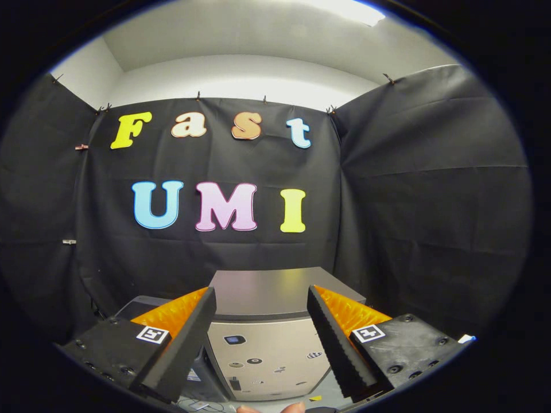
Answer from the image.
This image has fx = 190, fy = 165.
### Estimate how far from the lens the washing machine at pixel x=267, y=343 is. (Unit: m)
0.317 m

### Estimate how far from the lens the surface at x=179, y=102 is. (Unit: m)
1.028 m

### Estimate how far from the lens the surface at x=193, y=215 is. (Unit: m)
0.999 m

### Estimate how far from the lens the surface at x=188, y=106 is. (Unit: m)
1.046 m

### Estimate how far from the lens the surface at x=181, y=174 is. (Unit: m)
1.000 m

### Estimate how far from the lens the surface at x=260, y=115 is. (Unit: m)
1.178 m

